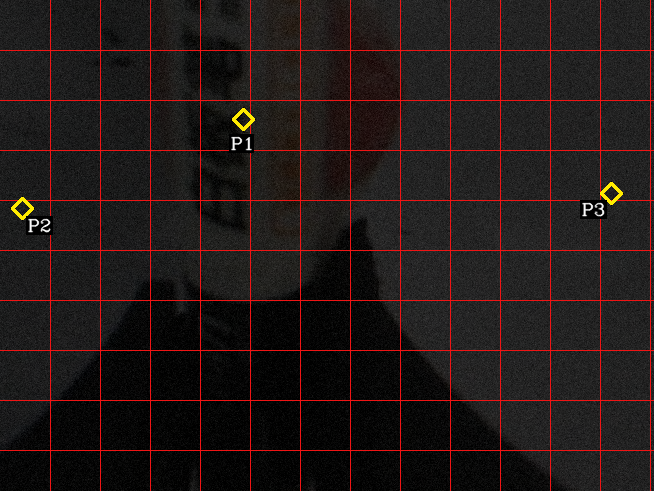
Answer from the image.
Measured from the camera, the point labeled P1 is 88 mm away.
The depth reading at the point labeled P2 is 152 mm.
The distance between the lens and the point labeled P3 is 149 mm.
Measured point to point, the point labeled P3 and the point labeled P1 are 79 mm apart.
